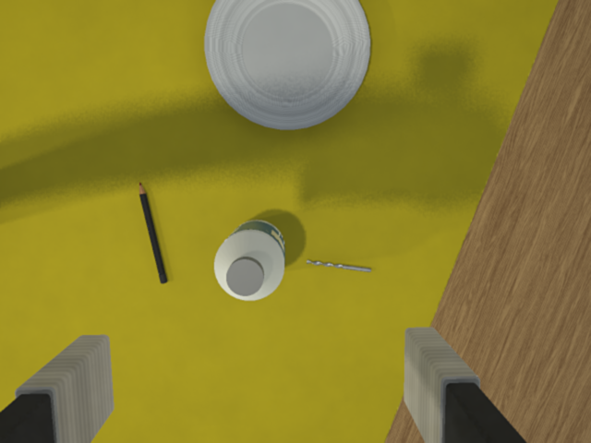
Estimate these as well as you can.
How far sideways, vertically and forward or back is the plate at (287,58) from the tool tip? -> To get to the plate at (287,58): 1.2 centimeters to the right, 18.1 centimeters up and 37.0 centimeters forward.
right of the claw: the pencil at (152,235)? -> no
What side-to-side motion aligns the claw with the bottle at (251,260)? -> 1.8 centimeters to the left, roughly.
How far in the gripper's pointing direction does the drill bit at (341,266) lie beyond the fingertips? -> Around 36.6 centimeters to go.
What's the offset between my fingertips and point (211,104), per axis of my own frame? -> Shift 7.2 centimeters to the left, 13.2 centimeters up and 37.4 centimeters forward.
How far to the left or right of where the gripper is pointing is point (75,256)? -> Maybe 22.7 centimeters to the left.
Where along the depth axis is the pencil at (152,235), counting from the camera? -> 51.3 centimeters from the camera.
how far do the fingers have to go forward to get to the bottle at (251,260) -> That'd be 21.7 centimeters.
